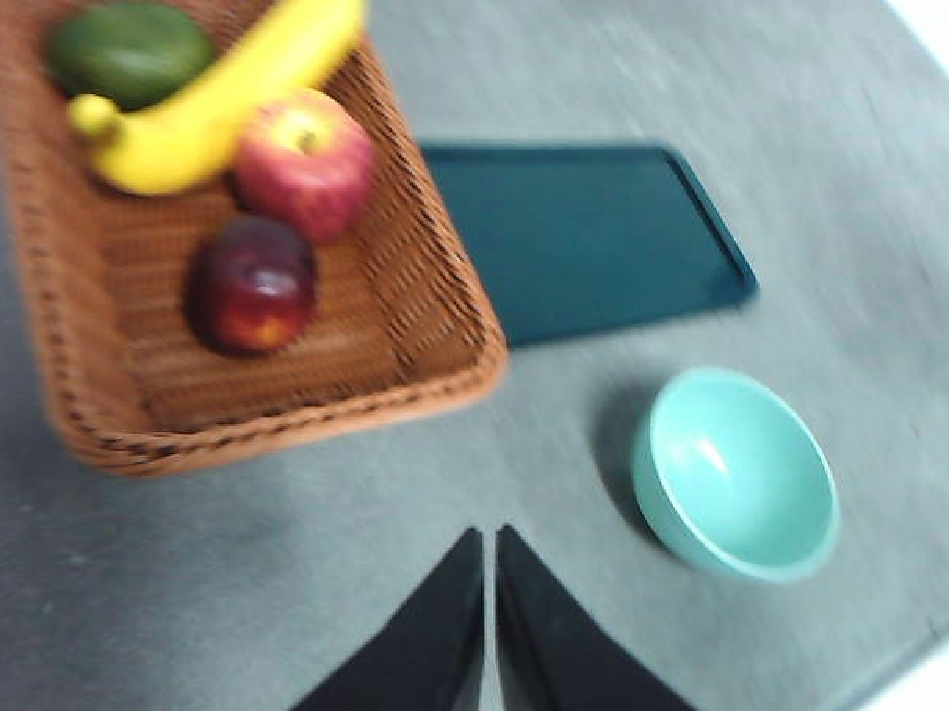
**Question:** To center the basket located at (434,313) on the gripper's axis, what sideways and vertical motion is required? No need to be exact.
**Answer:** To line the gripper up with the basket located at (434,313) in its own frame, it should move 3 cm to the left and 3 cm down.

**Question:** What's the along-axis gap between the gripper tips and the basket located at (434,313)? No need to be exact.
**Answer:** 26 cm in the pointing direction.

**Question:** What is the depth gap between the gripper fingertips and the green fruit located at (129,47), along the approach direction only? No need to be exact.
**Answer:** Roughly 29 cm.

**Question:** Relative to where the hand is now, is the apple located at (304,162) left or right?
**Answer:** Easy: left.

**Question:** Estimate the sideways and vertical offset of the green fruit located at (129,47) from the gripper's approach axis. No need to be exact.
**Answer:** The alignment correction needed for the green fruit located at (129,47) in the end effector's frame is 18 cm to the left and 10 cm up.

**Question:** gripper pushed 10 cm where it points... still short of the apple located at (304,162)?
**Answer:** Yes.

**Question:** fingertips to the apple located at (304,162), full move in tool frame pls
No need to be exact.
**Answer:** The TCP reaches the apple located at (304,162) after a tool-frame translation of 9 cm to the left, 5 cm up and 26 cm forward.

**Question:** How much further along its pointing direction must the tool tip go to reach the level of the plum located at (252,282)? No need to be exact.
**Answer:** Approximately 20 cm.

